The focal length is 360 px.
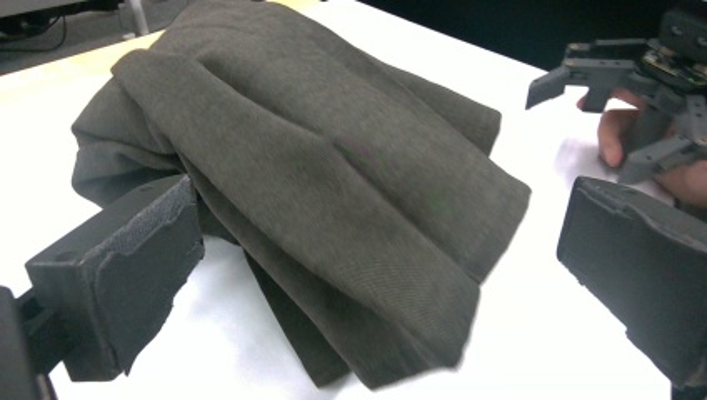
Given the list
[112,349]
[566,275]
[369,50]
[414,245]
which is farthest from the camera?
[369,50]

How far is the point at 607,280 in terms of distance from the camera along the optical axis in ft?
0.248

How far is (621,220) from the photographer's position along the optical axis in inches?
2.83

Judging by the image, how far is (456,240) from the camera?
0.121 meters

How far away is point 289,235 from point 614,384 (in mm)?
220

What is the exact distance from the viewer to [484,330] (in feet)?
0.732

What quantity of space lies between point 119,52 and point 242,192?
42.1 cm

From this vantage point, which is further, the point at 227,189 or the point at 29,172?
the point at 29,172

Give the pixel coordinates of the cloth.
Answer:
(334, 150)

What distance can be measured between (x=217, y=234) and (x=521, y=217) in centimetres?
18.5

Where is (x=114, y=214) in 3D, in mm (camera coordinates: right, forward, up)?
(-45, 68, -3)

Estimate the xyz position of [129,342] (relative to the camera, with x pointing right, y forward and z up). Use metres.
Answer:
(-0.040, 0.064, -0.025)

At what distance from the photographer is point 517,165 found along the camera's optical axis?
1.145 ft

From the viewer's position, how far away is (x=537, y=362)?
213 mm

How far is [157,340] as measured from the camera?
19.4 cm

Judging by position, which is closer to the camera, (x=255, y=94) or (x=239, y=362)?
(x=255, y=94)

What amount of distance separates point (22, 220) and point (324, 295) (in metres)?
0.228

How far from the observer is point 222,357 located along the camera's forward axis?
19.2cm
